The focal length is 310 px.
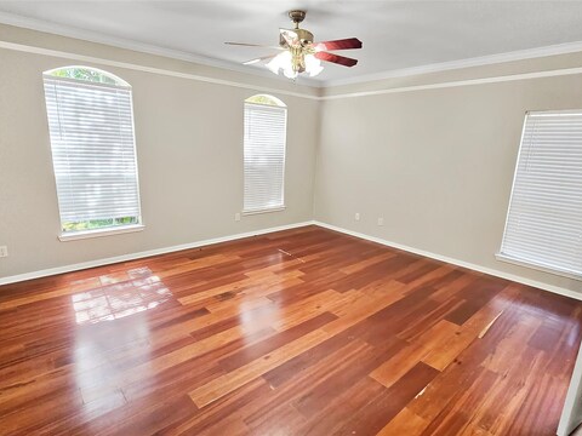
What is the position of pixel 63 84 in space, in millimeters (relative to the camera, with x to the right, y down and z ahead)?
(-2394, -1410, 3254)

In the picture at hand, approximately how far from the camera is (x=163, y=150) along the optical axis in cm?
408

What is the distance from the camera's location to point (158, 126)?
13.1 ft

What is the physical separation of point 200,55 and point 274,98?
1.43m

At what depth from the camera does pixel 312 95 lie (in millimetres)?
5617

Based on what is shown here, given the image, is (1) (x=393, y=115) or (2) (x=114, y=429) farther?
(1) (x=393, y=115)

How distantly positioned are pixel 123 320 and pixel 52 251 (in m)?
1.53

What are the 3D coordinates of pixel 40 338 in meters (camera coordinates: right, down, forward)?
(-1.95, 0.94, 2.41)

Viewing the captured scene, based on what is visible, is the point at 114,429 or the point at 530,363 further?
the point at 530,363

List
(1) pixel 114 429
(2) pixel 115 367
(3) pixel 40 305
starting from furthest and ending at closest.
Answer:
(3) pixel 40 305 → (2) pixel 115 367 → (1) pixel 114 429

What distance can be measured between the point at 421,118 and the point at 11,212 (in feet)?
16.6

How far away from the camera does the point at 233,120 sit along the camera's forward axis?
4.66m

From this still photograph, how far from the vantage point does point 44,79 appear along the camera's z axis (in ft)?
10.3

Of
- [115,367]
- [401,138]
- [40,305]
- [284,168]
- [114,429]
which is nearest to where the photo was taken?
[114,429]

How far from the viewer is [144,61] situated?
3.74 meters

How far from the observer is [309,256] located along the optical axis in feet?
14.6

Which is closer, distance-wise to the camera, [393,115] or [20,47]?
[20,47]

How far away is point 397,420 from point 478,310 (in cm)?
180

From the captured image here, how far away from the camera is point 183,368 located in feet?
7.09

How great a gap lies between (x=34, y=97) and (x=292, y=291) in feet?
10.8

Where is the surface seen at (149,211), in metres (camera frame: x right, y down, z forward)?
(-1.88, -0.09, 4.11)

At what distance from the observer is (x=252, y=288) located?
336 centimetres

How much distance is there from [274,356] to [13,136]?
3320 mm
